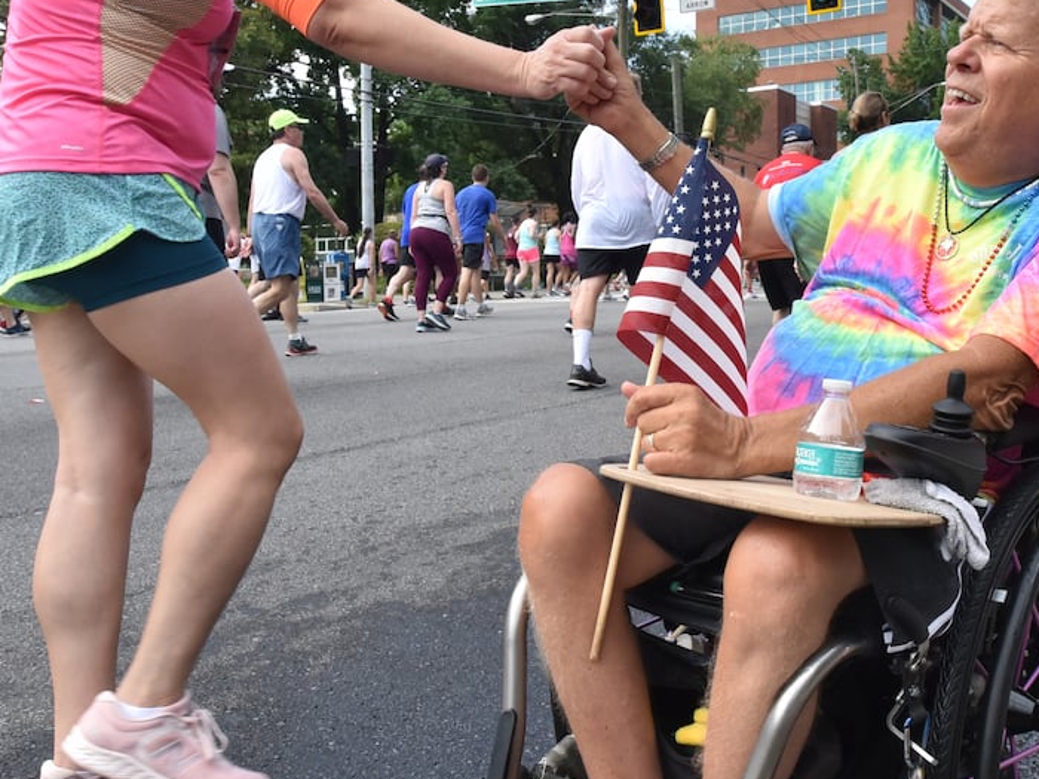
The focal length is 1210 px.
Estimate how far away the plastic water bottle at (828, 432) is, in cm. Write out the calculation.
Opposite edges: (838, 378), (825, 498)
True size ≈ 16.2 cm
Apparent size = √((838 - 825)² + (498 - 378)²) = 121 px
Distance from the camera = focal length × true size / apparent size = 1210 × 16.2 / 121 = 162.0 cm
